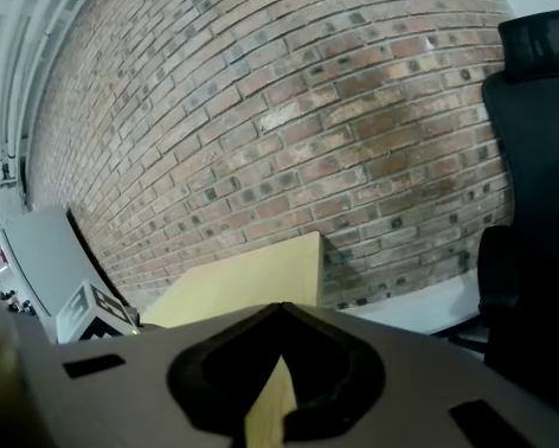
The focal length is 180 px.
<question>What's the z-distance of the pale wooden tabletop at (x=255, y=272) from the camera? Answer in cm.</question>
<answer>48.7 centimetres</answer>
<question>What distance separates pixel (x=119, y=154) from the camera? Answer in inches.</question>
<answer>23.6 inches</answer>
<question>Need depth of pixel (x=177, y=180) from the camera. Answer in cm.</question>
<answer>59.3 centimetres</answer>
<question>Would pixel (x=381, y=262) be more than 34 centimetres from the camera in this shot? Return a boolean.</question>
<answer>true</answer>
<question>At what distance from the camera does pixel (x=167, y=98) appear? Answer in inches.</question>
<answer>18.4 inches</answer>
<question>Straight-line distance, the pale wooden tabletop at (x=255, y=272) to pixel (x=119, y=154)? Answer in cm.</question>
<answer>78.8 centimetres</answer>
